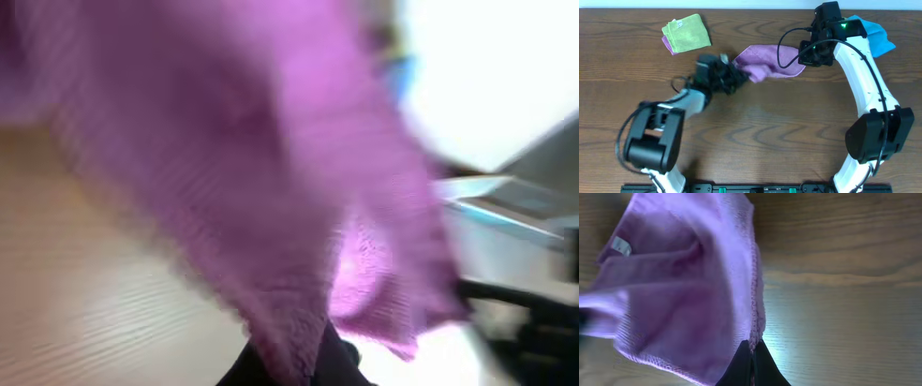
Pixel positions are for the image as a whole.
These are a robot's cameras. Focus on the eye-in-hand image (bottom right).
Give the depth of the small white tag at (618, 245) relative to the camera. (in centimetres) 27.2 cm.
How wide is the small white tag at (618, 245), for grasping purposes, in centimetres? 2.1 cm.
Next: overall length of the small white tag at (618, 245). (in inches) 1.2 in.
